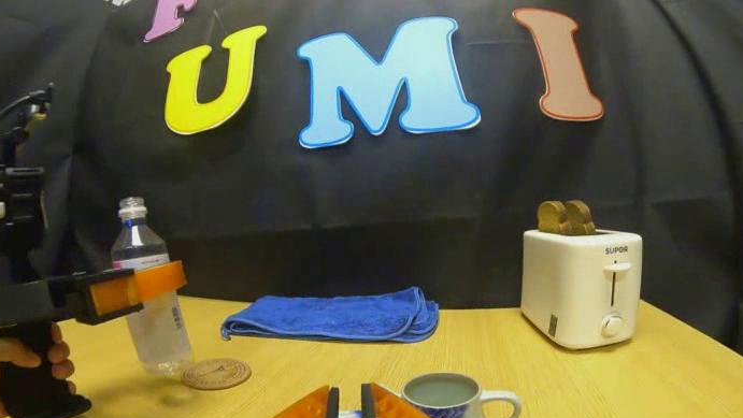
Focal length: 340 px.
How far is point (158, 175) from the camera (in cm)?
74.5
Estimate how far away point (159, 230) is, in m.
0.75
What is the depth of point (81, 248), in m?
0.71
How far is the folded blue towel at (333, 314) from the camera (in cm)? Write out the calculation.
Physical size ≈ 34.8 cm
Edge pixels: (234, 314), (438, 314)
Apparent size = 438 − 234 = 204 px
Depth = focal length × physical size ÷ apparent size = 340 × 34.8 ÷ 204 = 58.0 cm
